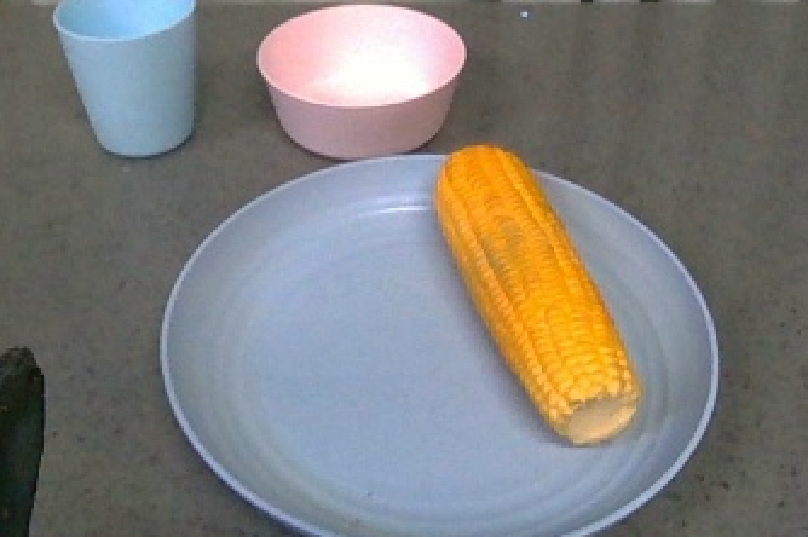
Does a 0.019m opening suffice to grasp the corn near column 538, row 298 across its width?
nope
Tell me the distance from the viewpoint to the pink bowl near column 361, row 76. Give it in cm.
Approximately 60.7cm.
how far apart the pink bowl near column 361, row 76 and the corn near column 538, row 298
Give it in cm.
About 25.9cm apart.
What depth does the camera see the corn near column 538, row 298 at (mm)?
Maybe 381mm.
